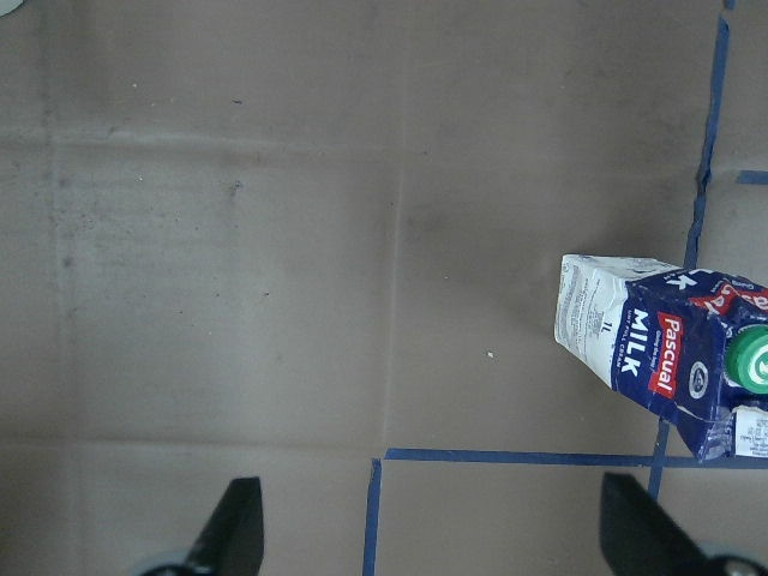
| left or right from the jaws to the green cap | Right. |
| the green cap offset from the jaw tips along pointing direction | 9.6 cm. |
| fingers-to-green cap vertical offset, tool frame | 2.0 cm up. |
